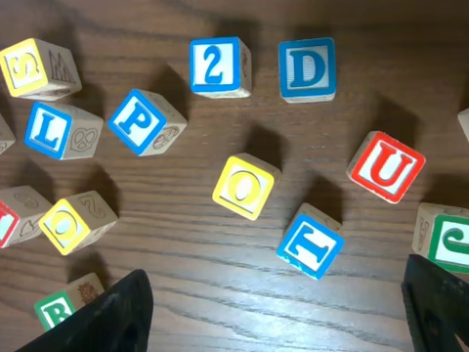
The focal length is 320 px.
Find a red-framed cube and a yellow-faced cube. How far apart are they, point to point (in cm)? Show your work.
Red-framed cube: at (385, 165), depth: about 17.0 cm
Yellow-faced cube: at (248, 176), depth: about 18.3 cm
Gap across the image: about 7.4 cm
Depth gap = 18.3 - 17.0 = 1.3 cm
Straight-line distance = sqrt(gap across the image^2 + depth gap^2) = sqrt(7.4^2 + 1.3^2) = 7.5 cm
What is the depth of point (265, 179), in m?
0.181
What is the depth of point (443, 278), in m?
0.076
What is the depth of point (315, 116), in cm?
20.2
